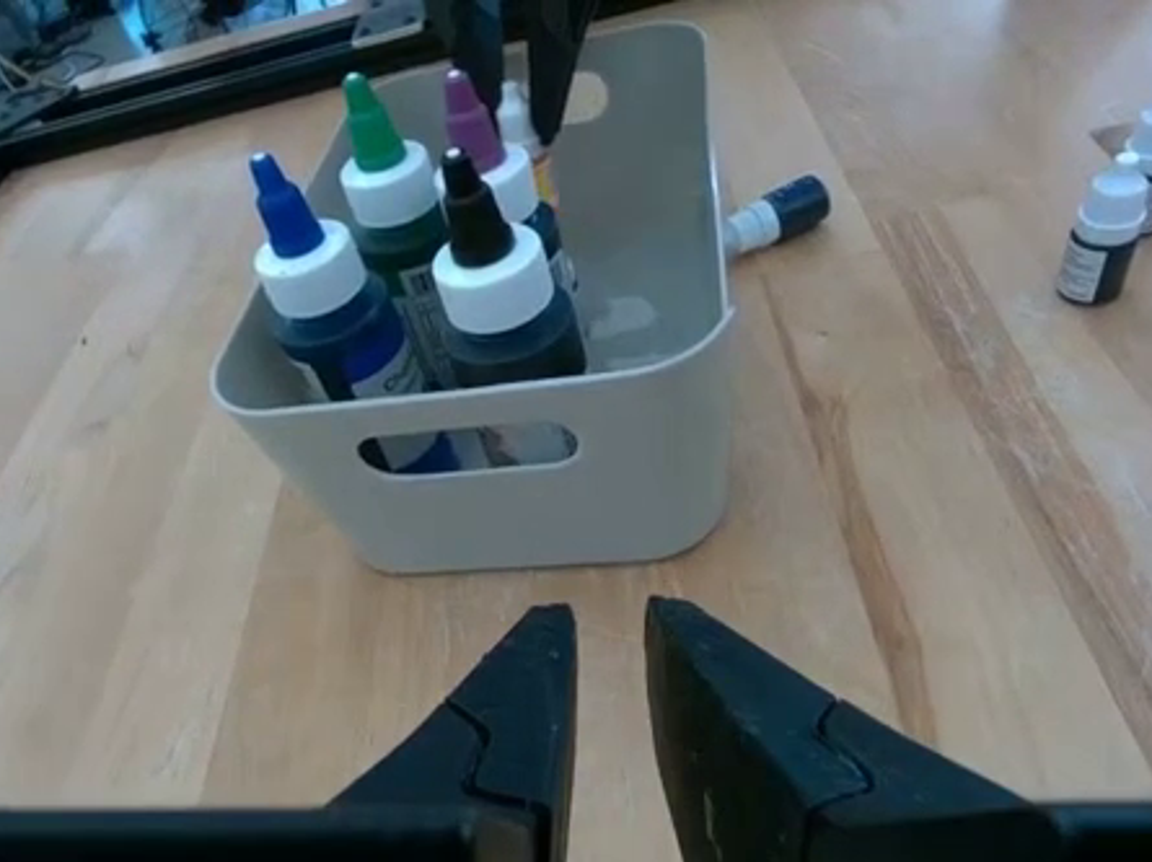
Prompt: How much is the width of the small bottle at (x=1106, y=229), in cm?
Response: 1.8 centimeters

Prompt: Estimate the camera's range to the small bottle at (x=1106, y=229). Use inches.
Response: 10.1 inches

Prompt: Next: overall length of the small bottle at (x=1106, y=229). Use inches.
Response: 1.9 inches

